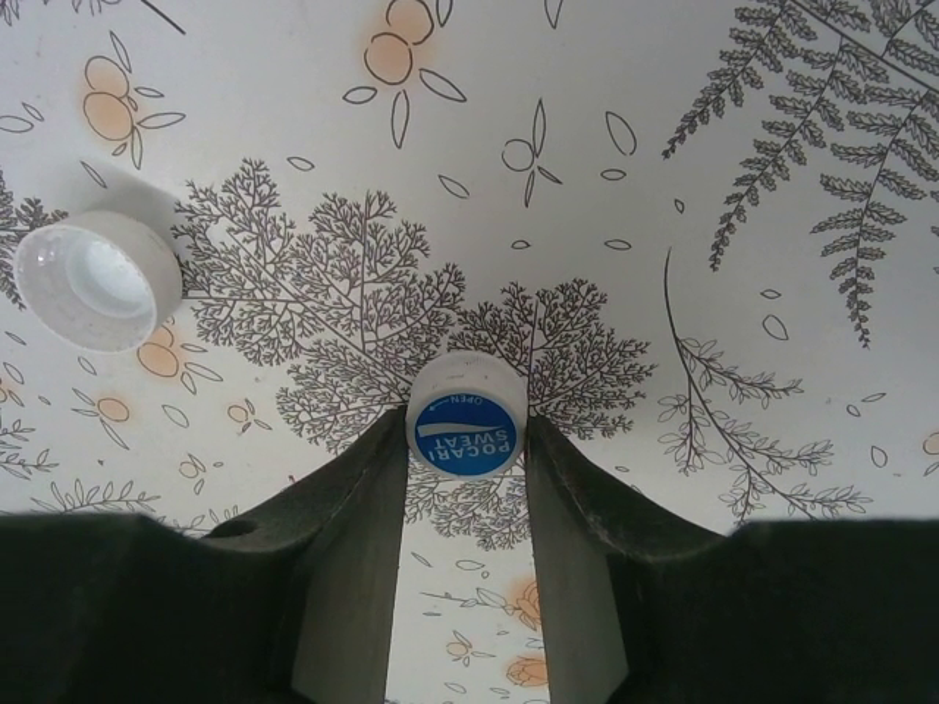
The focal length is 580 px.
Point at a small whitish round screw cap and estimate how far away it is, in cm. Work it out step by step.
Location: (96, 275)
Edge pixels: (46, 327), (147, 226)
Apparent size = √((147 − 46)² + (327 − 226)²) = 143 px
Actual size ≈ 3.3 cm
Depth = focal length × actual size / apparent size = 580 × 3.3 / 143 = 13.4 cm
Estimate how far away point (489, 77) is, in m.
0.113
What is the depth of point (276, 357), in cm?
14.7
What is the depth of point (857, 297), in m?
0.130
